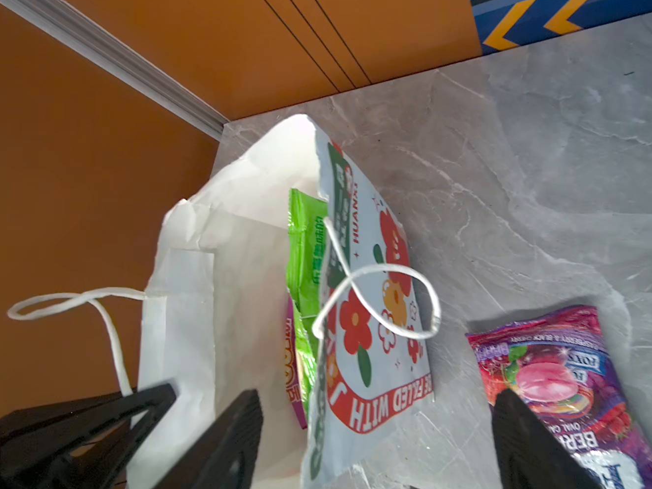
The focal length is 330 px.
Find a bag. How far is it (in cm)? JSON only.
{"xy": [213, 298], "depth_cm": 27.8}
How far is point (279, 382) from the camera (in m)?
0.334
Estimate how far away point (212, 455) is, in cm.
7.0
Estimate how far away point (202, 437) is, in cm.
7.5
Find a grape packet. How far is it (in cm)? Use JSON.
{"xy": [546, 358], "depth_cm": 32.5}
